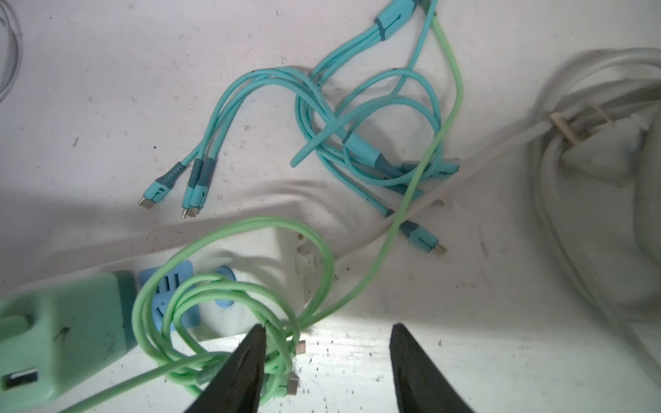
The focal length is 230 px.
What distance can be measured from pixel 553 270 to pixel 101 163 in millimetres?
309

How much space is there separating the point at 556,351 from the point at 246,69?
25.3cm

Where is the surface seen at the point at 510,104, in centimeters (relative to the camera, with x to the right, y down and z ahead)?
(11.1, -5.6, 14.2)

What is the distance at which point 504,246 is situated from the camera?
0.14m

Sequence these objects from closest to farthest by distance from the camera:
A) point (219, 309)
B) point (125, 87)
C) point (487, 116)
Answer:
point (219, 309) → point (487, 116) → point (125, 87)

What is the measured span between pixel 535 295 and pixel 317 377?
0.449 feet

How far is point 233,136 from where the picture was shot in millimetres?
162

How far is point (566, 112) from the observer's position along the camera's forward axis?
128 millimetres

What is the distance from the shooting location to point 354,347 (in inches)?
5.66

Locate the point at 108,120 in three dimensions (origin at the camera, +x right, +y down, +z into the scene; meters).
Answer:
(-0.167, -0.058, 0.175)

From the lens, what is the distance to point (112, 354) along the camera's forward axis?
0.11 meters

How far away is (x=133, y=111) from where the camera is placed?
0.17 m

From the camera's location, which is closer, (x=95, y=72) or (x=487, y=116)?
(x=487, y=116)

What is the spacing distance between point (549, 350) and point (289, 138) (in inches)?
7.67

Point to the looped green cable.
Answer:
(229, 293)

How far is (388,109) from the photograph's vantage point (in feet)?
0.49

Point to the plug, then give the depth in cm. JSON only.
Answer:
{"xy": [53, 340], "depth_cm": 9.6}

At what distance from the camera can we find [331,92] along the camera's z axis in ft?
0.51
